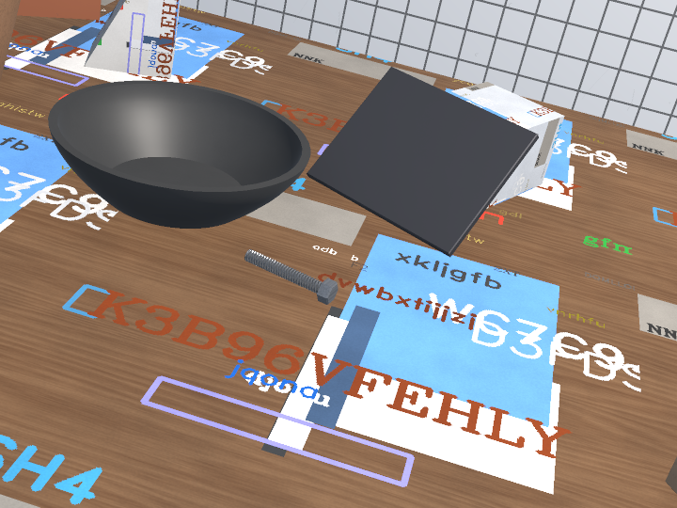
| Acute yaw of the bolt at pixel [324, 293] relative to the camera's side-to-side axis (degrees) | 29 |
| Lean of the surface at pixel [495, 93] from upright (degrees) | 90 |
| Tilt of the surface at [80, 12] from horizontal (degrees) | 90 |
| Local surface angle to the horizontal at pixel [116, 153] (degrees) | 43 |
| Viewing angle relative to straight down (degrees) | 61 |
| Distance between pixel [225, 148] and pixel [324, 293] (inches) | 5 |
